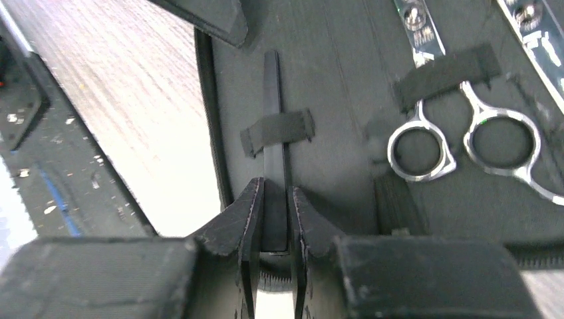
the thin black hair clip at (273, 86) depth value: 16.8cm
the thin black hair clip at (273, 86) sideways distance from gripper: 0.3cm to the left
